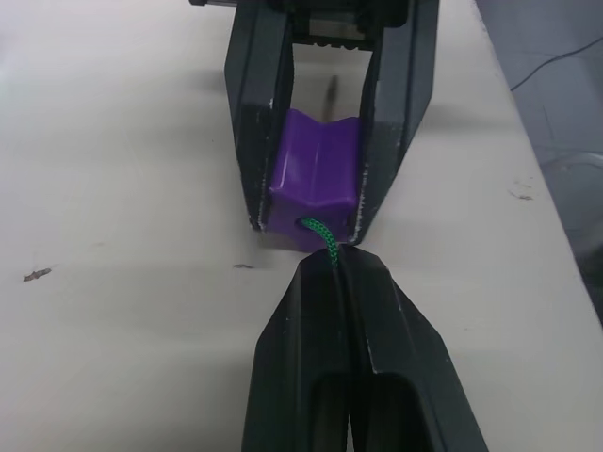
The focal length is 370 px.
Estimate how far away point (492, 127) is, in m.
0.15
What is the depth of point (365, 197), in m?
0.09
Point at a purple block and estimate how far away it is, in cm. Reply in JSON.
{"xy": [313, 185], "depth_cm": 9.4}
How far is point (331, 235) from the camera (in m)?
0.10
